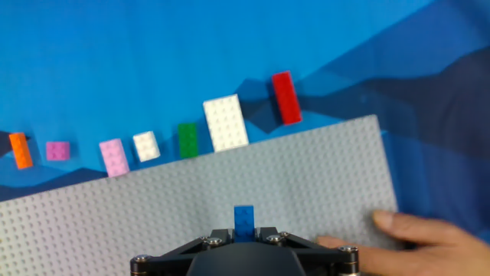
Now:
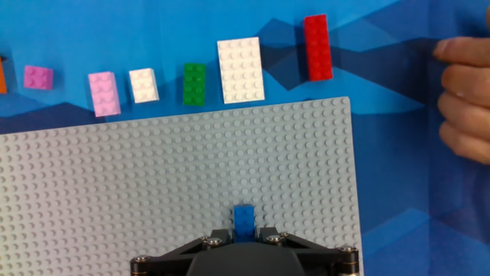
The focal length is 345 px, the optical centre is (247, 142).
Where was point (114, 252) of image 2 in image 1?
out of view
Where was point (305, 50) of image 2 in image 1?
[277, 100]
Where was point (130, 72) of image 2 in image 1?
[134, 137]
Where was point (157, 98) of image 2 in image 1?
[158, 155]
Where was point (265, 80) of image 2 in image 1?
[247, 128]
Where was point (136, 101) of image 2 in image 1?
[141, 160]
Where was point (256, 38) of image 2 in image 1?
[235, 95]
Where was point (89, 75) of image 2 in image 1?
[100, 144]
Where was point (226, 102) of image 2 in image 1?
[216, 150]
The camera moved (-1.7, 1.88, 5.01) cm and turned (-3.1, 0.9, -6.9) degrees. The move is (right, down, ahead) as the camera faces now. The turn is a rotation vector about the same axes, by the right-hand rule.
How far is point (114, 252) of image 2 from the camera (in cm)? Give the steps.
Match in image 1: out of view, so can't triangulate
Depth by eye ≈ 28.5 cm
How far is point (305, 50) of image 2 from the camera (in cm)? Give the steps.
Match in image 1: (277, 100)
Lens distortion: small
Corrected for the turn = (277, 100) rotated by (3.1, -0.9, 6.9) degrees = (278, 85)
Parallax in y = 85 − 50 = 35 px
Pixels from centre = 85 − 142 = -57 px
Depth = (focal length × move down − pixels from centre × move ahead) / parallax = (345 × 1.88 − (-57) × 5.01) / 35 = (648.6 − (-285.57)) / 35 = 934.17 / 35 = 26.7 cm
